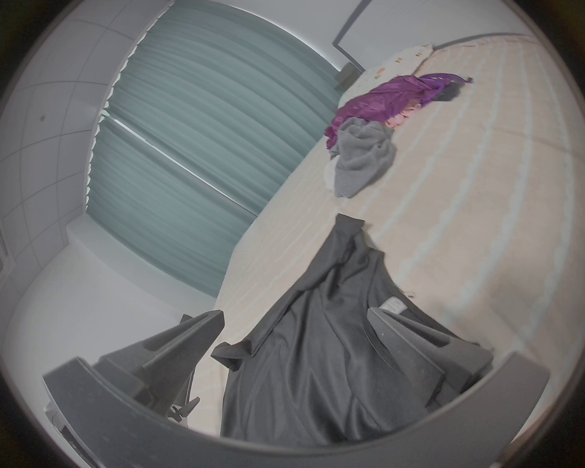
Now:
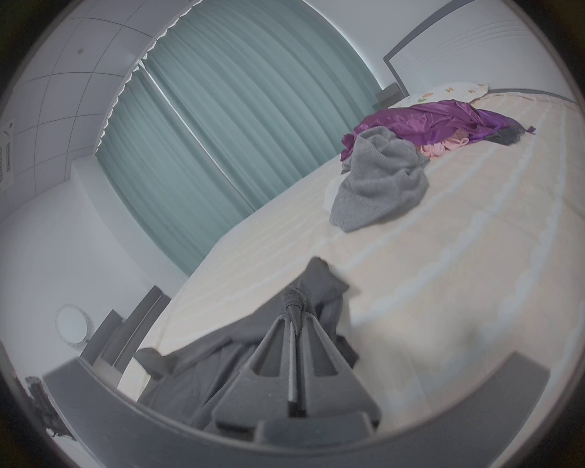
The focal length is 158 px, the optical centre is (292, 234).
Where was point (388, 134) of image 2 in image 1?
[358, 122]
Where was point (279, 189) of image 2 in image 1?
[274, 189]
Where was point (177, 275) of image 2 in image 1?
[201, 298]
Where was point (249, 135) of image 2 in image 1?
[232, 148]
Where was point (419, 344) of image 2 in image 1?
[413, 233]
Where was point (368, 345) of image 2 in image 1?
[388, 246]
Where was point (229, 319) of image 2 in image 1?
[286, 288]
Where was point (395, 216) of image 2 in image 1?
[379, 176]
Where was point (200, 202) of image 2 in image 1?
[204, 223]
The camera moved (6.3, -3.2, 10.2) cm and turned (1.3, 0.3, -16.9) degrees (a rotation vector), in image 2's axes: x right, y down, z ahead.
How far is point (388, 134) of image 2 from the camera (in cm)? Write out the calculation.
In image 1: (358, 122)
Lens distortion: too large to triangulate
Depth by eye ~ 22.4 cm
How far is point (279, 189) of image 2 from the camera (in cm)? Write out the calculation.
In image 1: (274, 189)
Lens distortion: small
With the camera's turn undone = (274, 189) rotated by (-1.3, -0.3, 16.9) degrees = (287, 189)
Disparity in x = 287 - 279 = 8 px, too small to triangulate
Depth by eye ~ 148.3 cm
